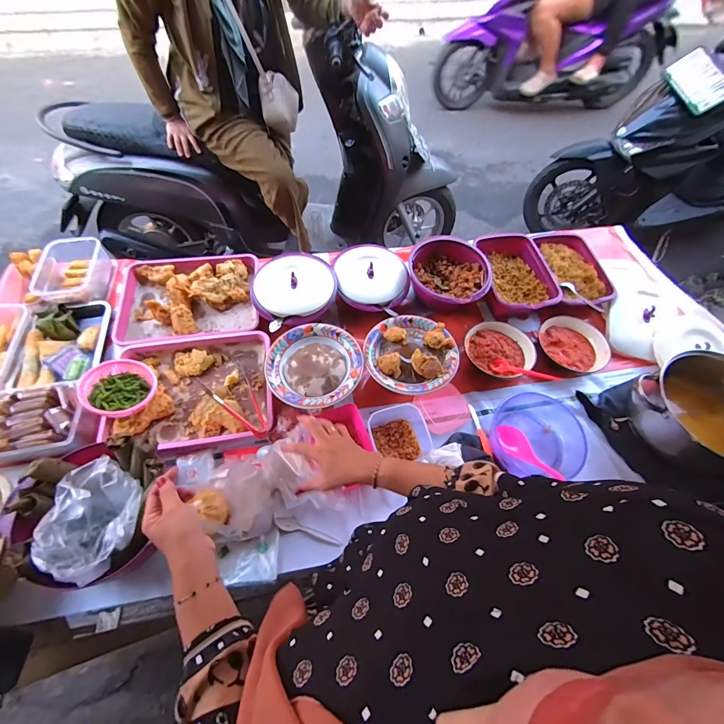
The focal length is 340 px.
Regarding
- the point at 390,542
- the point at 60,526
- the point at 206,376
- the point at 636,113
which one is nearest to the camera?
the point at 390,542

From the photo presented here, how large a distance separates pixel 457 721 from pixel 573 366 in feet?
2.753

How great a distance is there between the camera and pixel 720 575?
170 millimetres

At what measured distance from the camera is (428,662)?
20.0 centimetres

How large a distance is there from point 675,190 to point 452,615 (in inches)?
92.28

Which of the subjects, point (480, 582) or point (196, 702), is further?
point (196, 702)

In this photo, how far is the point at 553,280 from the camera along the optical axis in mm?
939

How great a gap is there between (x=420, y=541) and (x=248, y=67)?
1404 mm

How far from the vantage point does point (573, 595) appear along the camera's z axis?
188 mm

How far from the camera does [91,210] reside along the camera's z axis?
1418 mm

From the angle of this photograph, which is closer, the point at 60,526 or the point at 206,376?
the point at 60,526

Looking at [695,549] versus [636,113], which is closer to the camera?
[695,549]

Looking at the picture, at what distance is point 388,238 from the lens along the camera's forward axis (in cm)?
177.5

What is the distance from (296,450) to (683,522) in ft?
1.606

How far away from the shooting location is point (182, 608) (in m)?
0.380

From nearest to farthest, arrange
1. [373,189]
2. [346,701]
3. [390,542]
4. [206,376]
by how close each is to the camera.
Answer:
[346,701] < [390,542] < [206,376] < [373,189]

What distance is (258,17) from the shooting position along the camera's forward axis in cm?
102.6

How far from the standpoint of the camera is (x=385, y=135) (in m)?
1.207

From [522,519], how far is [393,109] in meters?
1.400

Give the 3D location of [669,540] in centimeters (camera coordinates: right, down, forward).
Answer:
(17.4, 10.1, 19.0)

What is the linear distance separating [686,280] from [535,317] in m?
1.659

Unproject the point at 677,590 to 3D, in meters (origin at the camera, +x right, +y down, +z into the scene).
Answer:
(0.163, 0.118, 0.174)

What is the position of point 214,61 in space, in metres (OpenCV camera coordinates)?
(-0.449, -0.914, 1.026)
